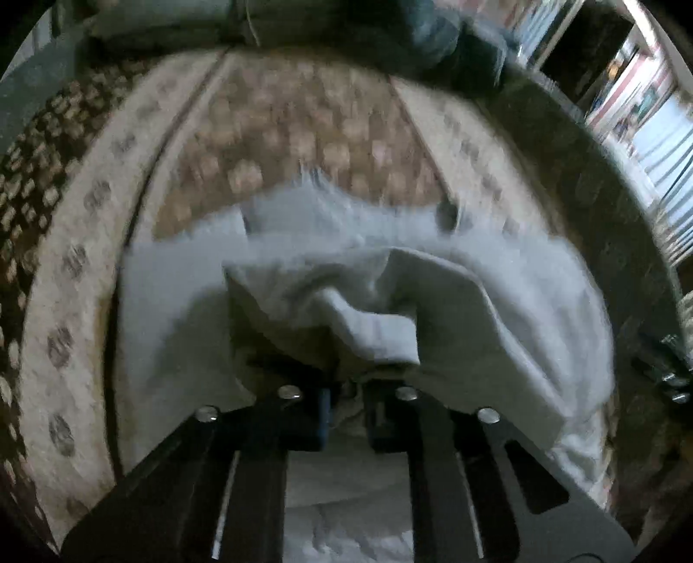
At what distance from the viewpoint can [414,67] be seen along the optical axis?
0.56 metres

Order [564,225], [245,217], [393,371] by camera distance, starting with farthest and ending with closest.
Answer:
[564,225]
[245,217]
[393,371]

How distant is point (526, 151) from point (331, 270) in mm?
760

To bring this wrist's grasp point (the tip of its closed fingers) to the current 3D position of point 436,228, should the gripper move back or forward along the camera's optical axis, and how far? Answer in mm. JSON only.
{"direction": "forward", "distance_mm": 158}

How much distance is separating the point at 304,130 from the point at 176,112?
0.777 feet

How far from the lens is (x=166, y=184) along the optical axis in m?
0.27

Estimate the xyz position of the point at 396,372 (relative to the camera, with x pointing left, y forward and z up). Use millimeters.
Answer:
(-18, 93, -35)

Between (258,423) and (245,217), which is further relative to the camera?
(245,217)

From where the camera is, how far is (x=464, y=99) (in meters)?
0.66

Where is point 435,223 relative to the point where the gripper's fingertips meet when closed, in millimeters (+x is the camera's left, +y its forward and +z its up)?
(-103, 164, 96)

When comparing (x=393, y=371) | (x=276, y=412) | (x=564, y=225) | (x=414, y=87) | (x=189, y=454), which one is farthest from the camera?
(x=414, y=87)

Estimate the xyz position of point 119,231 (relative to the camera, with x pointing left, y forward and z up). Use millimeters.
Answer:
(261, 225, 52)

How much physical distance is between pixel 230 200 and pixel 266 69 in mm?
406

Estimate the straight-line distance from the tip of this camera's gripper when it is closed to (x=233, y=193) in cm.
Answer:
23.8

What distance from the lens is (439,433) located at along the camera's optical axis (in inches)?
2.39

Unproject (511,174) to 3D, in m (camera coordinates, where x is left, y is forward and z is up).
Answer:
(-0.379, 0.495, 0.233)

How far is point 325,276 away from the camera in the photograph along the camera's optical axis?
107mm

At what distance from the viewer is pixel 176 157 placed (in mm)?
286

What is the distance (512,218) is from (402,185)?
24.0 cm

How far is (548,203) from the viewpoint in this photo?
476 millimetres

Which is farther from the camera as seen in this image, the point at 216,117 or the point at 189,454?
the point at 216,117

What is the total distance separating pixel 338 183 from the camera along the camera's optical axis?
32.1 centimetres

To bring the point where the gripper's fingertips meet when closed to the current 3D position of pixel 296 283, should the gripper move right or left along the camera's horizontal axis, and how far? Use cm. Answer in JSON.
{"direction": "left", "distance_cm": 2.0}

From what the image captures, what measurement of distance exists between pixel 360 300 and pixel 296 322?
0.088 ft

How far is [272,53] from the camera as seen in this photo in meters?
0.50

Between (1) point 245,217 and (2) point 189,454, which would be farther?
(1) point 245,217

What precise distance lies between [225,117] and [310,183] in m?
0.25
